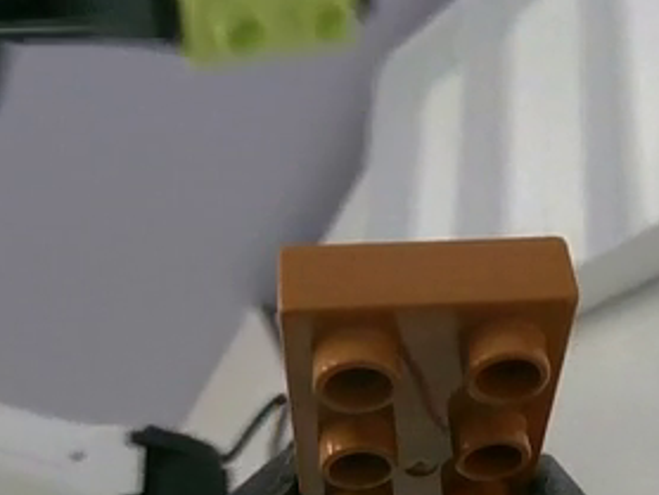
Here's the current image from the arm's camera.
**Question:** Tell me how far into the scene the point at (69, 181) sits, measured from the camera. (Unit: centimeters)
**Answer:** 78.7 cm.

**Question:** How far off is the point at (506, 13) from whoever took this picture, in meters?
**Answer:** 0.661 m.

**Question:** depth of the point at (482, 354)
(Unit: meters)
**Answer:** 0.098 m.

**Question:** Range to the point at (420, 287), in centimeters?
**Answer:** 9.9 cm.

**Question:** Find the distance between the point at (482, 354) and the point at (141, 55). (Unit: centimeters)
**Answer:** 69.6 cm.

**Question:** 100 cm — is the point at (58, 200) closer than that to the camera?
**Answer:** Yes.

